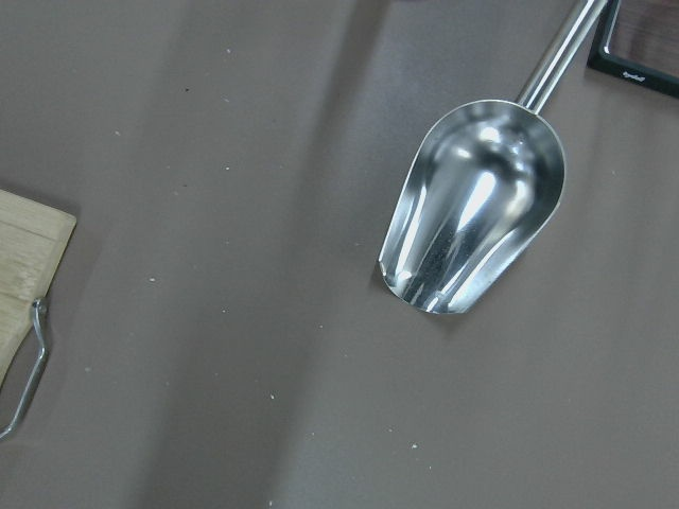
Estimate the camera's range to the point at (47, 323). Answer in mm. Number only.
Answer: 341
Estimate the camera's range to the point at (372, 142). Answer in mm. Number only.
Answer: 363
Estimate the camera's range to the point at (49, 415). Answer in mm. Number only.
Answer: 333
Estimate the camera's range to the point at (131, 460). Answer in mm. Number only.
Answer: 330
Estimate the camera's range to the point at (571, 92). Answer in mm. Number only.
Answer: 371
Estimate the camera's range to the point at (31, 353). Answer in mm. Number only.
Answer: 336
